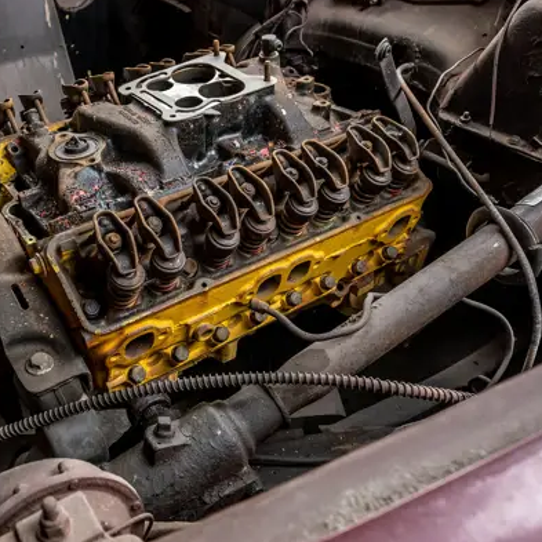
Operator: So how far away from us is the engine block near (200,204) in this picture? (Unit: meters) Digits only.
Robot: 0.992
